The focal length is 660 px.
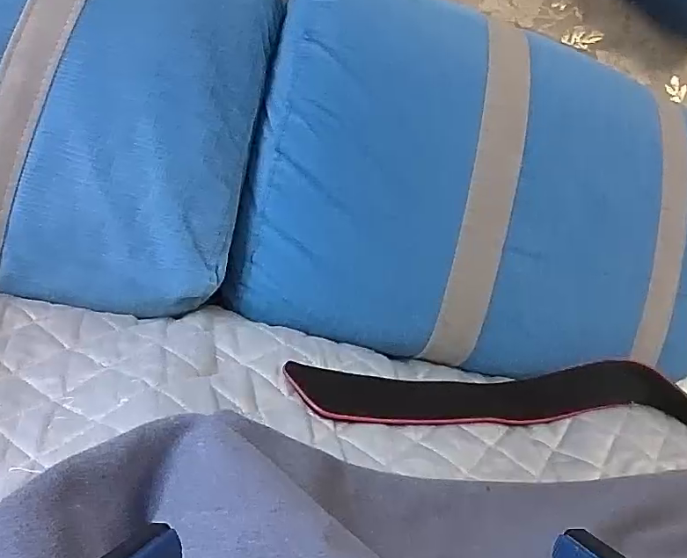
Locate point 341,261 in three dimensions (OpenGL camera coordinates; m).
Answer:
(-0.001, 0.014, -0.530)

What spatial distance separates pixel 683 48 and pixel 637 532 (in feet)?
2.027

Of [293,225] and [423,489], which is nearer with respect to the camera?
[423,489]

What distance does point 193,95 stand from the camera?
1.594 feet

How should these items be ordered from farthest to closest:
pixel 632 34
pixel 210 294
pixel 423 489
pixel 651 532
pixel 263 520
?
pixel 632 34 → pixel 210 294 → pixel 651 532 → pixel 423 489 → pixel 263 520

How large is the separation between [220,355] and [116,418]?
118 mm

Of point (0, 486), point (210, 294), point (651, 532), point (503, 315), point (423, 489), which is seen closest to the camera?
point (0, 486)

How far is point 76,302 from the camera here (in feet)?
1.550

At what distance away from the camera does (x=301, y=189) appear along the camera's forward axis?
521 mm

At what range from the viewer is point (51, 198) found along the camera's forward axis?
444 millimetres

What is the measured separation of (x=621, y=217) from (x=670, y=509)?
0.952 feet

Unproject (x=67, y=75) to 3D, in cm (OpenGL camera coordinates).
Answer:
(-20.2, 15.7, -44.0)

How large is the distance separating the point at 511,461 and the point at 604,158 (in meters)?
0.309

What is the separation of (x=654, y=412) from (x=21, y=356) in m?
0.550

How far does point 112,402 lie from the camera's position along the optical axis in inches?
14.51

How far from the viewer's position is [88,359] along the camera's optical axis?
410 millimetres

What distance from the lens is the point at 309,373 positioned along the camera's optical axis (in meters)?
0.467

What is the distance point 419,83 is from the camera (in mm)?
537

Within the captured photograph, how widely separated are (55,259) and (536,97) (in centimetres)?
42.9

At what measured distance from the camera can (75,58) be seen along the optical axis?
1.450 ft

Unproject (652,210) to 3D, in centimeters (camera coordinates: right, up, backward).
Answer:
(30.6, 7.7, -60.6)

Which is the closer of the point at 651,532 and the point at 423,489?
the point at 423,489

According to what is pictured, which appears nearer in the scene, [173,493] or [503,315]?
[173,493]
